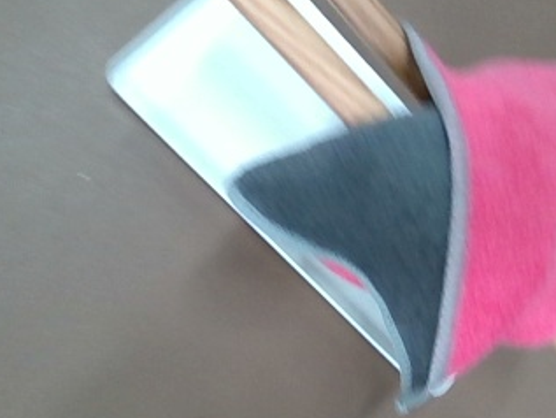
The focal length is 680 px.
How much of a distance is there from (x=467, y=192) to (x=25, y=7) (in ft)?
0.756

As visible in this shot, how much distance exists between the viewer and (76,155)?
0.335m

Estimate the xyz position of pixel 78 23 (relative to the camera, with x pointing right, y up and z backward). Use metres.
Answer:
(-0.092, 0.087, -0.340)

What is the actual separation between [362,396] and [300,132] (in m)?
0.142

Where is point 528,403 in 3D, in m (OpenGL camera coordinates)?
(0.146, -0.113, -0.376)

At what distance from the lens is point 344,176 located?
230 mm

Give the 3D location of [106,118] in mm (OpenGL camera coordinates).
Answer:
(-80, 42, -339)

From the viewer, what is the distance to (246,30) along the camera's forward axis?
35.2 cm

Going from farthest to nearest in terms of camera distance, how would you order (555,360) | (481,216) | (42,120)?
(555,360), (42,120), (481,216)

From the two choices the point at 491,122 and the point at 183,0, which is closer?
the point at 491,122

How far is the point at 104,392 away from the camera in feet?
1.077

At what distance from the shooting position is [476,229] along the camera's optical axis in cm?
21.6

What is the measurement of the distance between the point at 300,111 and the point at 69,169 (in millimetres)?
115

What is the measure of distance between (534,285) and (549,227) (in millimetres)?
21

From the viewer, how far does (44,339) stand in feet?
1.066

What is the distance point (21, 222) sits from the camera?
0.327 meters

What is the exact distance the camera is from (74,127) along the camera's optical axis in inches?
13.21

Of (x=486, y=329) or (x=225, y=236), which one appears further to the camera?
(x=225, y=236)

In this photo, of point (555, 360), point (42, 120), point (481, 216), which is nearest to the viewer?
point (481, 216)

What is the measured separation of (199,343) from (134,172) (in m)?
0.088

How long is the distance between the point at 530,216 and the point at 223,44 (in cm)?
18.9

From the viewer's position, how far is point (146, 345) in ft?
1.095

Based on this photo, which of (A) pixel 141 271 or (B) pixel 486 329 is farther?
(A) pixel 141 271
